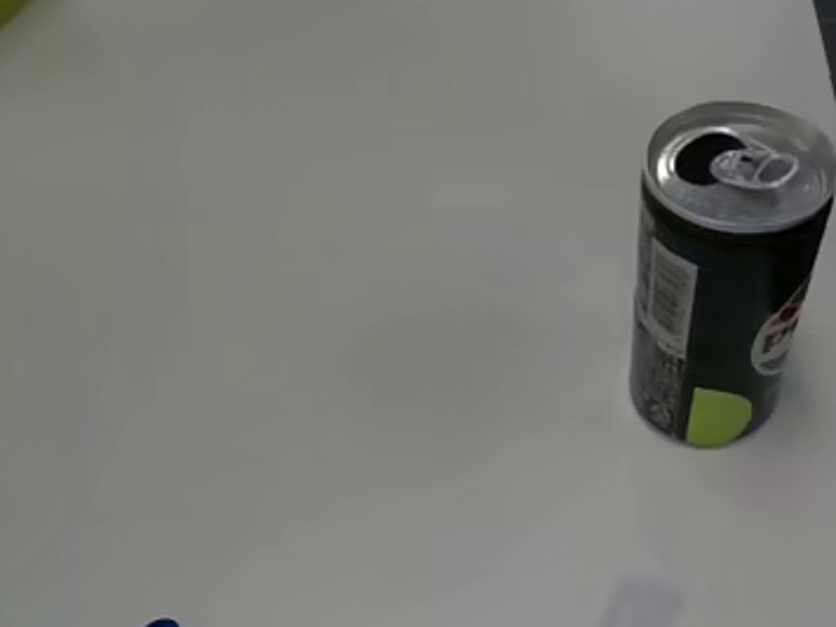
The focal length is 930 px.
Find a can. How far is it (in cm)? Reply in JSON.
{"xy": [731, 226], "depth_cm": 23.6}
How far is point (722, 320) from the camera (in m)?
0.261
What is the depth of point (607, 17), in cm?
47.3
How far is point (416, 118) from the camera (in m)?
0.432
